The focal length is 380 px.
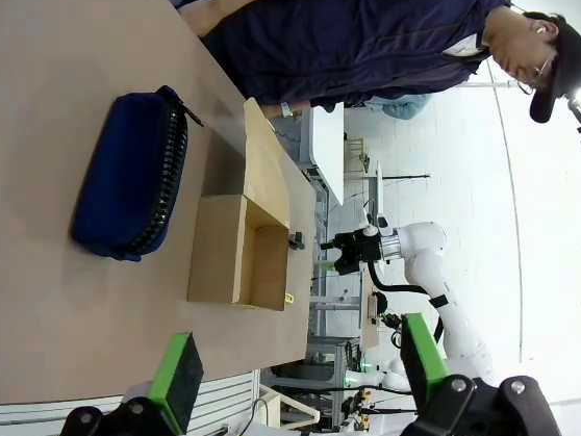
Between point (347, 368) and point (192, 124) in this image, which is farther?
point (347, 368)

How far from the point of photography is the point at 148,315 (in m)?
0.50

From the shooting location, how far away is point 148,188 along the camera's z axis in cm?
39.6

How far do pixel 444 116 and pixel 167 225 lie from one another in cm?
479.5

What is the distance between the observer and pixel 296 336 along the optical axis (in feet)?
3.66

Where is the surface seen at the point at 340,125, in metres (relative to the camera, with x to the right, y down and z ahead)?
(0.259, -0.478, 1.896)

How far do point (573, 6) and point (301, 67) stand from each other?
5336mm

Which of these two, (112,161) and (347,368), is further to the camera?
(347,368)

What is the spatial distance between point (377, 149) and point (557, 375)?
3.58 meters

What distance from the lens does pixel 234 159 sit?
77.2 cm

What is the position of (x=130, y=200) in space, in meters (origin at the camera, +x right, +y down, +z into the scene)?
(-0.175, -0.020, 0.389)

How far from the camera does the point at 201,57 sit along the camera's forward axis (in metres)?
0.65

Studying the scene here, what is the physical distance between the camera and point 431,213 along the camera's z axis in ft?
14.02

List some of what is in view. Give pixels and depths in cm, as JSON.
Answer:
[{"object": "pencil case", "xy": [131, 176], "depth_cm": 39.9}, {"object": "box", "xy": [237, 252], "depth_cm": 59.3}]

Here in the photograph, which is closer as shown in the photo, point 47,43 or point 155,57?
point 47,43

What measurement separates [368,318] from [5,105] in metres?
2.67

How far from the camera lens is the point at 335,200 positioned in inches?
68.54

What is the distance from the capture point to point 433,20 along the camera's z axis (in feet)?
2.24
